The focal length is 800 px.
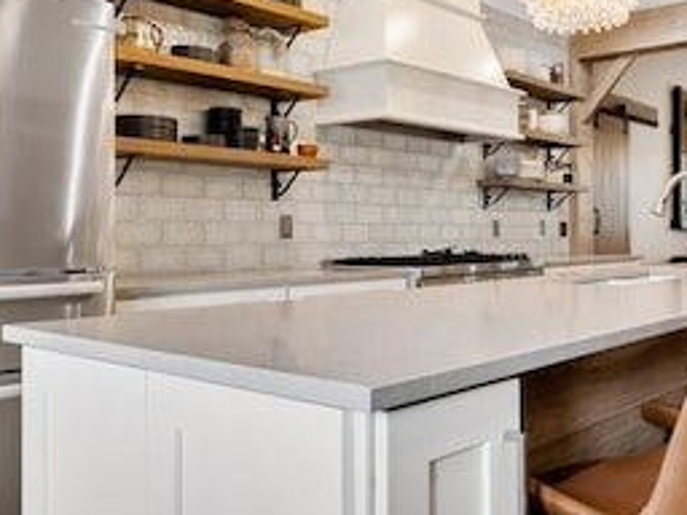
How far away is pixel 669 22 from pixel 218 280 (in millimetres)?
4035

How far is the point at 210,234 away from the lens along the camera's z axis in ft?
12.1

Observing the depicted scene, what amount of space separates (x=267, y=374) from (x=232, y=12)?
2.87m

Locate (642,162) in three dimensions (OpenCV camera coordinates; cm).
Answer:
(279, -89, 708)

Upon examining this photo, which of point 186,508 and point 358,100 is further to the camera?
point 358,100

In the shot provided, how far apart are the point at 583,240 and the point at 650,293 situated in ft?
14.0

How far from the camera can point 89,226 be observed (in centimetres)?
253

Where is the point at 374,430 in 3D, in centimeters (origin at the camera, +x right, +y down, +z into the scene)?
(4, 19, 91)

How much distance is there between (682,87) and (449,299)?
6936 millimetres

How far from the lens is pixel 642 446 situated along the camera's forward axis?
6.41 feet

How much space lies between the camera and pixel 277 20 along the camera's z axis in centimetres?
363

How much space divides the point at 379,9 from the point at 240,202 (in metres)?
1.20

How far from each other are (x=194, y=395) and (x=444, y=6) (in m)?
3.67

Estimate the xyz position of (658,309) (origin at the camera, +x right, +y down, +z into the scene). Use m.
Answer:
(0.65, 0.11, 1.56)

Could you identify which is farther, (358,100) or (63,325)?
(358,100)

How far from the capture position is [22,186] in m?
2.37

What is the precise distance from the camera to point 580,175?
590 cm

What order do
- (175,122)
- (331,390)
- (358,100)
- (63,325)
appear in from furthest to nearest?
(358,100) → (175,122) → (63,325) → (331,390)

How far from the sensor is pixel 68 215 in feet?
8.10

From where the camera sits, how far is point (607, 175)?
21.1ft

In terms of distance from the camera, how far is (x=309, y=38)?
13.4 ft

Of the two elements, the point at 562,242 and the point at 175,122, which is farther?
the point at 562,242

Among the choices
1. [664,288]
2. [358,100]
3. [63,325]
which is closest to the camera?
[63,325]
